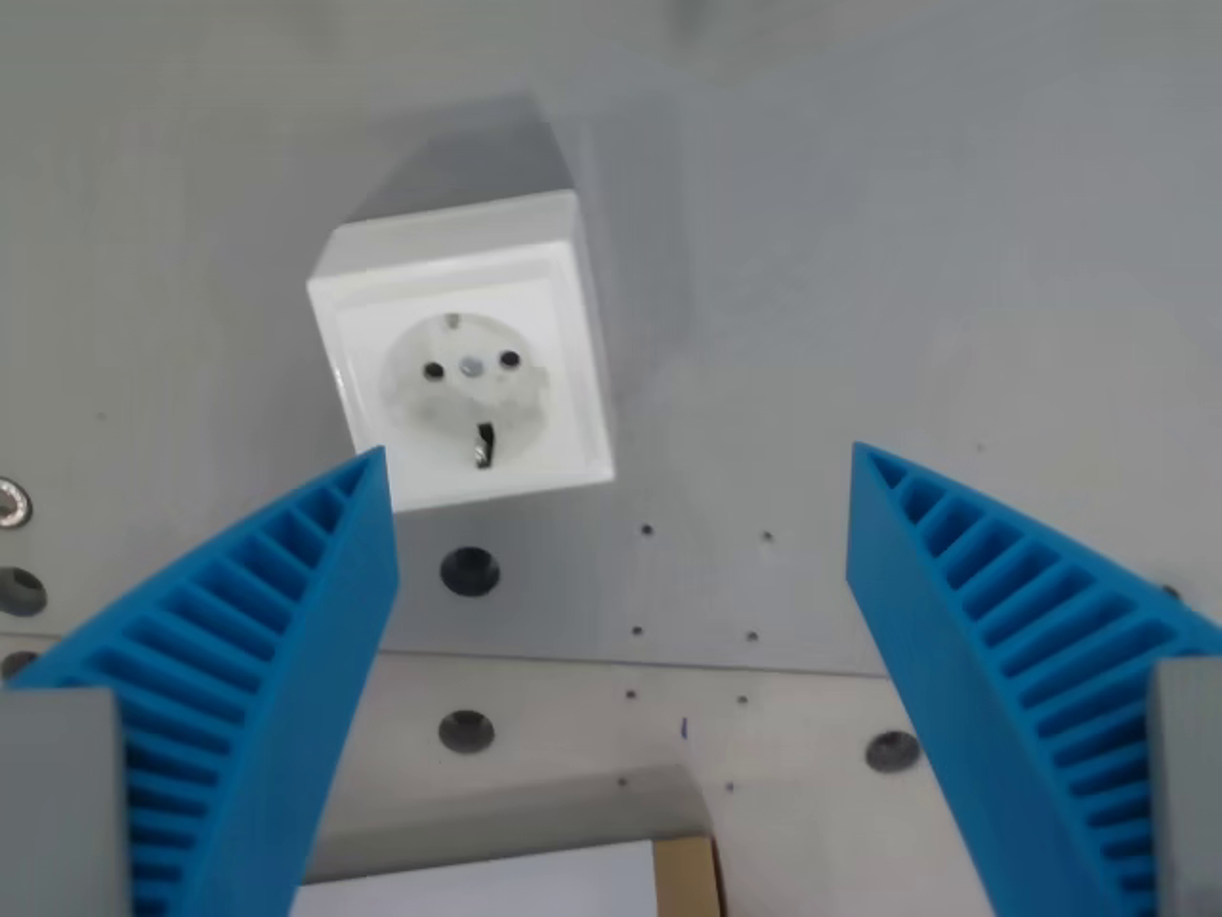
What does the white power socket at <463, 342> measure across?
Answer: Somewhere near 2.4in.
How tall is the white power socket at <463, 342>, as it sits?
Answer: Its top is 2.0in up.
